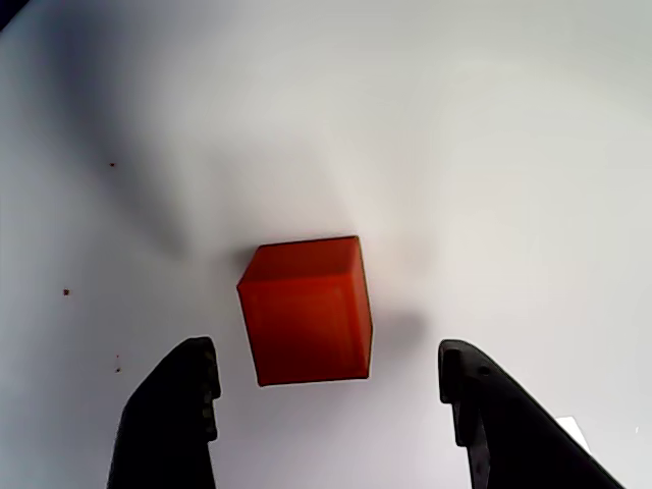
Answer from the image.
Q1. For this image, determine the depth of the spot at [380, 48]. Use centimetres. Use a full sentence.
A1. The distance between the lens and the spot at [380, 48] is 9.6 cm.

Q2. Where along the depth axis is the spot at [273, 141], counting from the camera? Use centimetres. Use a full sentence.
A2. In camera coordinates, the spot at [273, 141] has a depth of 10.3 cm.

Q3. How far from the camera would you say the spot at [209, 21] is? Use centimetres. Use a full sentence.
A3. The camera sees the spot at [209, 21] at a depth of 9.6 cm.

